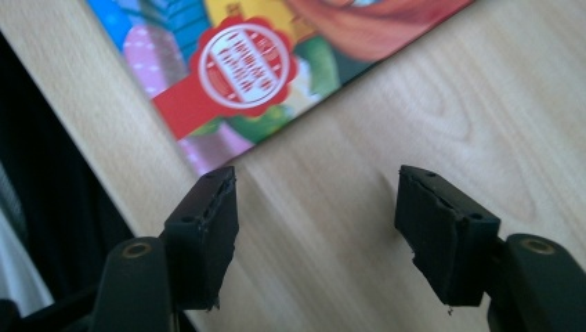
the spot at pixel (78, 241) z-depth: 15 cm
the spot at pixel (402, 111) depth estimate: 11 cm
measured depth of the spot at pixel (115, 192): 11 cm
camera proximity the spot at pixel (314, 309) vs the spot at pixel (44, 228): the spot at pixel (314, 309)
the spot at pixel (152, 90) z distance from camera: 11 cm
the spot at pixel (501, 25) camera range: 12 cm
